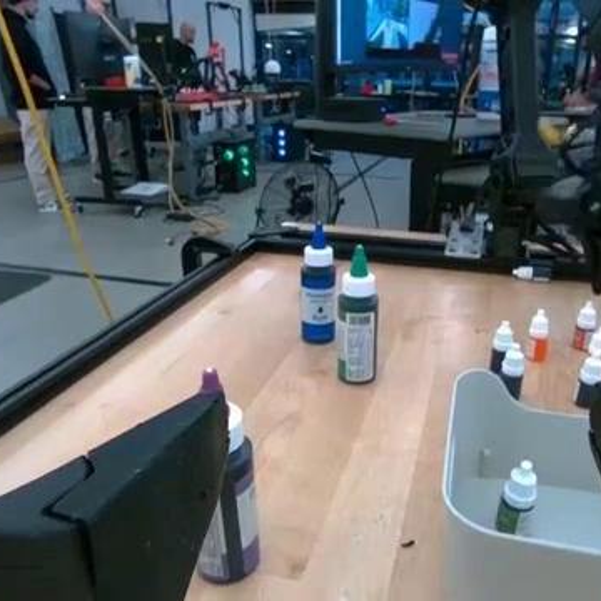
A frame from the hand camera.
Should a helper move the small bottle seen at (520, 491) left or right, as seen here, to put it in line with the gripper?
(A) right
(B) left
(B)
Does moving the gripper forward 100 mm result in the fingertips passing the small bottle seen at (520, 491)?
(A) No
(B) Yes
(A)
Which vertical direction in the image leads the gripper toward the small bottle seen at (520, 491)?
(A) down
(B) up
(A)
